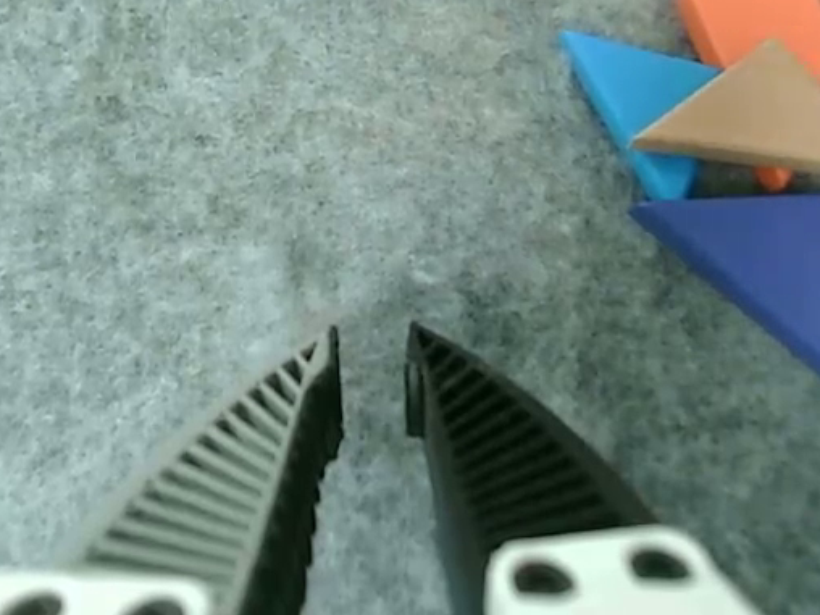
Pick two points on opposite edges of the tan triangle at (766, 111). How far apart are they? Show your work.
Real size ≈ 2.7 cm
Edge pixels: (758, 165), (777, 38)
Apparent size = √((777 - 758)² + (165 - 38)²) = 128 px
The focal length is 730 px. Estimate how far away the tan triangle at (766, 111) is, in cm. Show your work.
Distance = focal length × real size / apparent size = 730 × 2.7 / 128 = 15.4 cm
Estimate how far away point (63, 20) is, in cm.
17.5
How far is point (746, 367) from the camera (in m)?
0.14
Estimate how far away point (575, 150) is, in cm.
15.5
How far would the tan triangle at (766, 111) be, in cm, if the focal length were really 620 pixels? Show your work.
Distance = focal length × real size / apparent size = 620 × 2.7 / 128 = 13.1 cm
